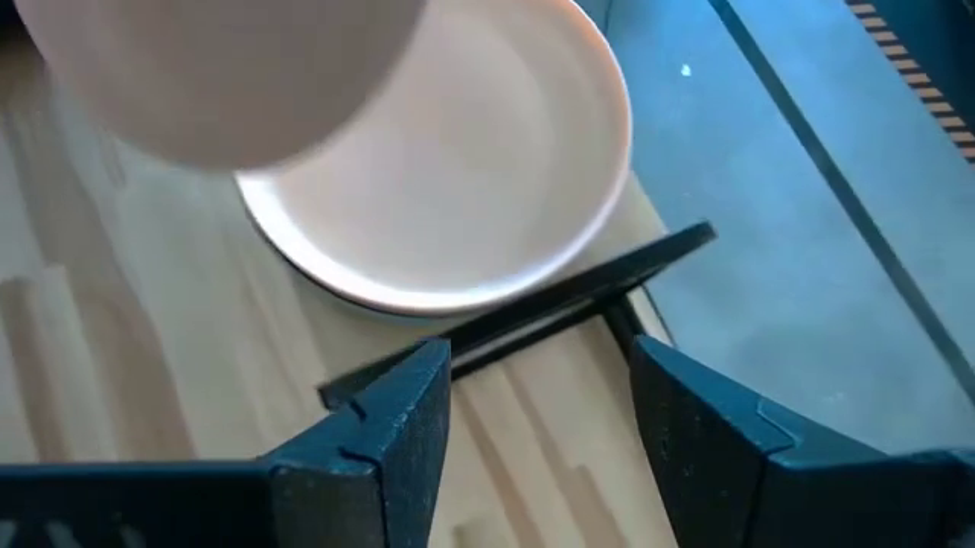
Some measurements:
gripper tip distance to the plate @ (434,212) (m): 0.14
